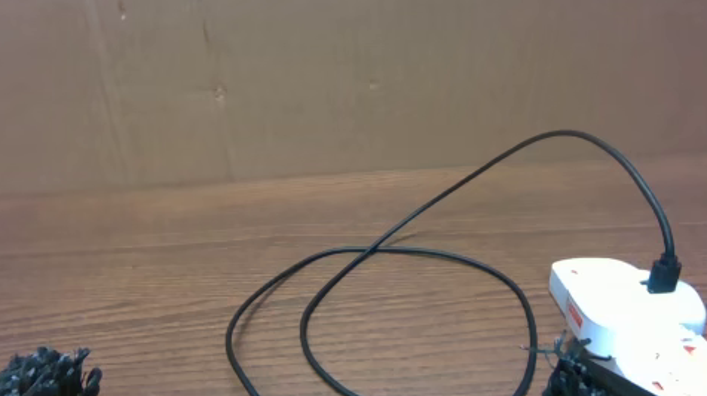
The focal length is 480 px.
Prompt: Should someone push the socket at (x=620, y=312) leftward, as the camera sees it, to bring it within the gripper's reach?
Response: yes

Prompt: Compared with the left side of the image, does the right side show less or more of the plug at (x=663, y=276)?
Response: more

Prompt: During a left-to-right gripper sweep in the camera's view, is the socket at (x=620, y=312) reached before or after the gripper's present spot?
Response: after

